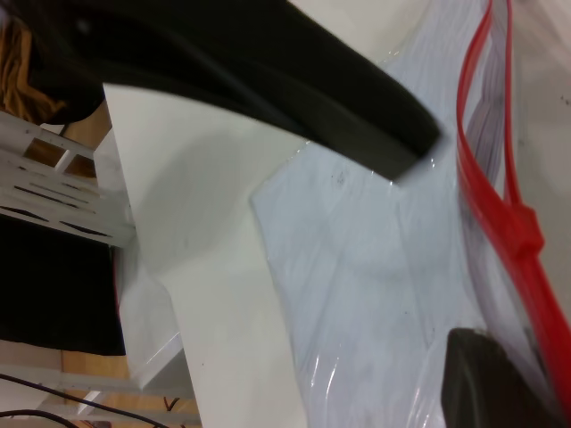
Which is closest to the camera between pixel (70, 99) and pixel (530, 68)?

pixel (530, 68)

